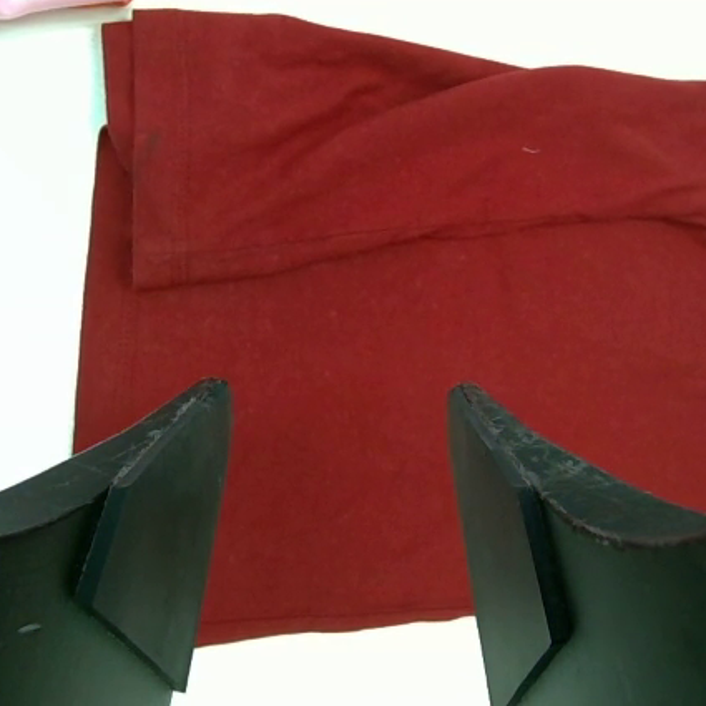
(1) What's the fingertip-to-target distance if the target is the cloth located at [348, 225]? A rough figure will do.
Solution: 19 centimetres.
